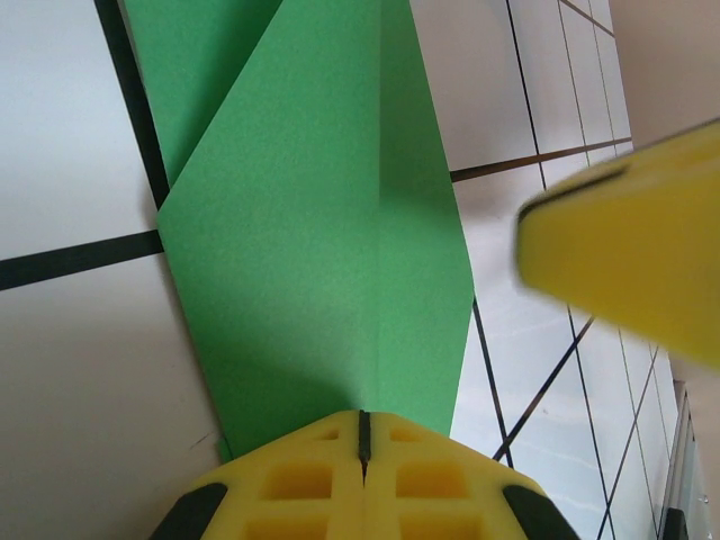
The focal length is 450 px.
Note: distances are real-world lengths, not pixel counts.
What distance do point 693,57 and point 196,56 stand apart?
1.810ft

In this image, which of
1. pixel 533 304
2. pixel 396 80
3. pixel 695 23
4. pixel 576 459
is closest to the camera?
pixel 396 80

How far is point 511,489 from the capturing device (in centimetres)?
6.2

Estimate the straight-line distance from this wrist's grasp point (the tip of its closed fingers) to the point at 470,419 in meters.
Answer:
0.067

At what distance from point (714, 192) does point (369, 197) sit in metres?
0.061

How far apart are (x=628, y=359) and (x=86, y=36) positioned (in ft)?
1.221

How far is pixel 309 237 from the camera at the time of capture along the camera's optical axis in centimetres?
8.9

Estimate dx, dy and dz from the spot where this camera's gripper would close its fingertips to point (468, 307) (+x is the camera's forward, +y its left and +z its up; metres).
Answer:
(0.057, -0.036, 0.022)

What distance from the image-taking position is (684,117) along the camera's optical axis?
46.4 centimetres

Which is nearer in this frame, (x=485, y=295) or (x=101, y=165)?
(x=101, y=165)

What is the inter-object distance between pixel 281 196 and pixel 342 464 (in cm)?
4.9

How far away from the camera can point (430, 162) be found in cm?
14.1

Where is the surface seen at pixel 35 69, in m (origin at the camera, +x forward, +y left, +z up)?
(0.065, 0.048, 0.030)

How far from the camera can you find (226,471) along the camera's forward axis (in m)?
0.068

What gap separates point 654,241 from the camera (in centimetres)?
6.9

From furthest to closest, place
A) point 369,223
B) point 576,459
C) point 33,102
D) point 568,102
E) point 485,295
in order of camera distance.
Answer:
point 568,102, point 576,459, point 485,295, point 369,223, point 33,102

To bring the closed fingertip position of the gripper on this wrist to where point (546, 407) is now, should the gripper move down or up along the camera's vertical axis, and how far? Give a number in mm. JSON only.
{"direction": "down", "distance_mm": 26}

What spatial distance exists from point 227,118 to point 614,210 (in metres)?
0.069

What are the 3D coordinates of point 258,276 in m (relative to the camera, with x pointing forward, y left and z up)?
(0.083, 0.019, -0.001)

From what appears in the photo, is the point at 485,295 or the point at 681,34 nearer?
the point at 485,295

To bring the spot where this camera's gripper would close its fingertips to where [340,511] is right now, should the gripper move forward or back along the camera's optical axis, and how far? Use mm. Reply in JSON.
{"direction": "back", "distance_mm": 36}

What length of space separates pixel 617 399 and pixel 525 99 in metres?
0.205

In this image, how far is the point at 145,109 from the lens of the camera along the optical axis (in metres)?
0.077

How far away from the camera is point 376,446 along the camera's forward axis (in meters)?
0.075

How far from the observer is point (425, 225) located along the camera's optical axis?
0.443 feet

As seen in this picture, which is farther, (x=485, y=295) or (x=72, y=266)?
(x=485, y=295)

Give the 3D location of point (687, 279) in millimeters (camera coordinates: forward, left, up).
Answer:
(67, -50, -1)
